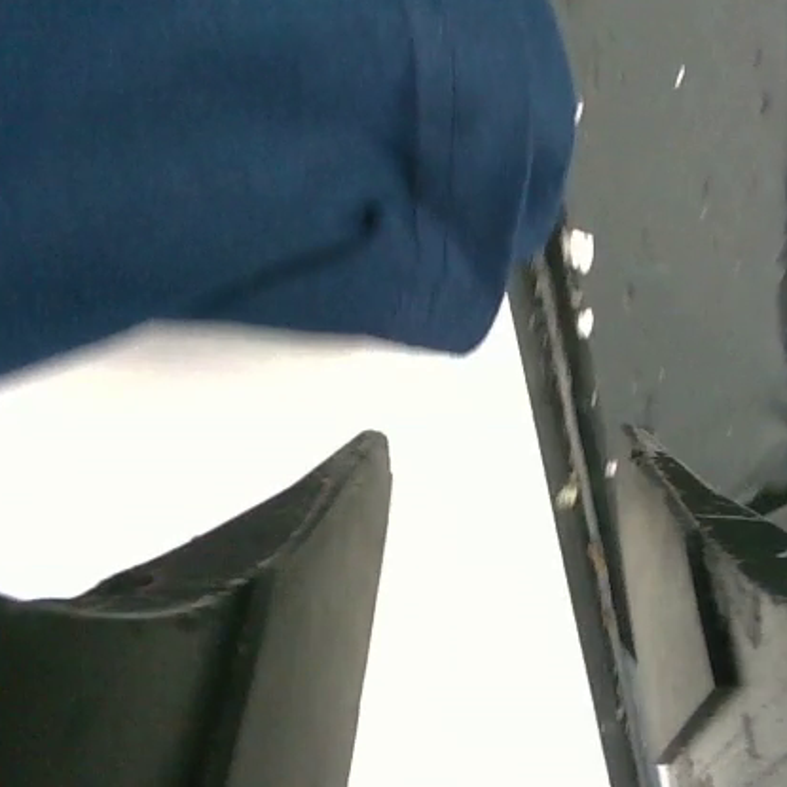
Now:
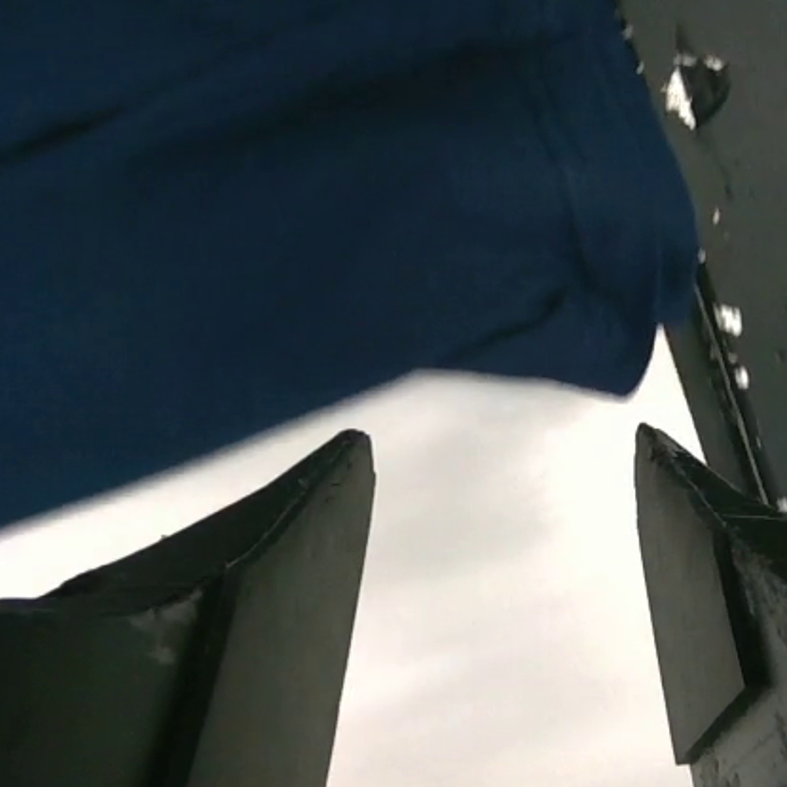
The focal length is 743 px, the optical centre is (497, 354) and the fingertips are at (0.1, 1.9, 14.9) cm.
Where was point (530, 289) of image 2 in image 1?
[338, 192]
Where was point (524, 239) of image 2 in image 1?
[335, 111]
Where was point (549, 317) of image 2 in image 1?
[364, 240]
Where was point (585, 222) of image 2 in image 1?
[430, 95]
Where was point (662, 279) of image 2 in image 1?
[527, 194]
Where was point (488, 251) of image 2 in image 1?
[276, 123]
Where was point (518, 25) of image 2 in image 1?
out of view
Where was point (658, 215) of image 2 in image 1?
[535, 97]
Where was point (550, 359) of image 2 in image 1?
[367, 304]
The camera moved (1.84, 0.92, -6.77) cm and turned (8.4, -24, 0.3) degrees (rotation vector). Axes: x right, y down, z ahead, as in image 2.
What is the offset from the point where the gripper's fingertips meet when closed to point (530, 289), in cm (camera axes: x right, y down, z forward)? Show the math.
Same point in image 1: (338, 192)
Lens distortion: small
Corrected for the turn = (338, 192) rotated by (-8.4, 24, -0.3) degrees = (654, 305)
Shift in x = 654 - 530 = 124 px
Pixels from centre = 654 - 497 = 157 px
Depth = (focal length × move right - pixels from centre × move ahead) / shift = (743 × 1.84 - 157 × (-6.77)) / 124 = (1367.12 - (-1062.89)) / 124 = 2430.01 / 124 = 19.6 cm
Right of the camera = (x - centre x) × depth / focal length = (530 - 497) × 19.6 / 743 = 0.9 cm
Down from the camera = (y - centre y) × depth / focal length = (289 - 354) × 19.6 / 743 = -1.7 cm
Offset = (right, down, depth) - fingertips = (0.9, -1.7, 19.6) - (0.1, 1.9, 14.9) = (0.8, -3.6, 4.7) cm
Would closing now pinch that exact spot? no
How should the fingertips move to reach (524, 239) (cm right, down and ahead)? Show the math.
Same point in image 1: (335, 111)
Lens distortion: small
Corrected for the turn = (335, 111) rotated by (-8.4, 24, -0.3) degrees = (651, 229)
Shift in x = 651 - 524 = 127 px
Pixels from centre = 651 - 497 = 154 px
Depth = (focal length × move right - pixels from centre × move ahead) / shift = (743 × 1.84 - 154 × (-6.77)) / 127 = (1367.12 - (-1042.58)) / 127 = 2409.7 / 127 = 19.0 cm
Right of the camera = (x - centre x) × depth / focal length = (524 - 497) × 19.0 / 743 = 0.7 cm
Down from the camera = (y - centre y) × depth / focal length = (239 - 354) × 19.0 / 743 = -2.9 cm
Offset = (right, down, depth) - fingertips = (0.7, -2.9, 19.0) - (0.1, 1.9, 14.9) = (0.6, -4.8, 4.1) cm
Would closing now pinch that exact spot? no
